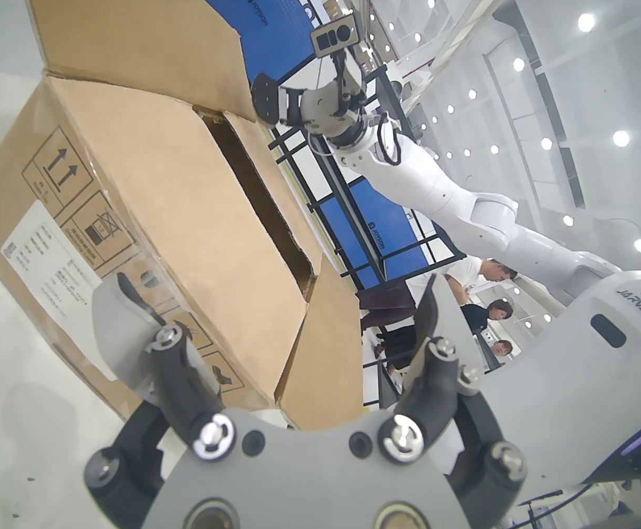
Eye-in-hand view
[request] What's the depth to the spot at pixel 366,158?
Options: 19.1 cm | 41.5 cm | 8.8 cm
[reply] 41.5 cm
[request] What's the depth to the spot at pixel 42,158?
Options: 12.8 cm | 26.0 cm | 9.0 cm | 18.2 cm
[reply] 12.8 cm
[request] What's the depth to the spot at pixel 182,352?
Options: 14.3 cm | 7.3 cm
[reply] 7.3 cm
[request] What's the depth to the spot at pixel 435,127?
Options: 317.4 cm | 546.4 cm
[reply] 546.4 cm
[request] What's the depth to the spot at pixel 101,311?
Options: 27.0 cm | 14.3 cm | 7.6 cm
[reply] 7.6 cm
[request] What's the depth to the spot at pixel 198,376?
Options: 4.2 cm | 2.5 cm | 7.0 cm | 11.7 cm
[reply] 7.0 cm
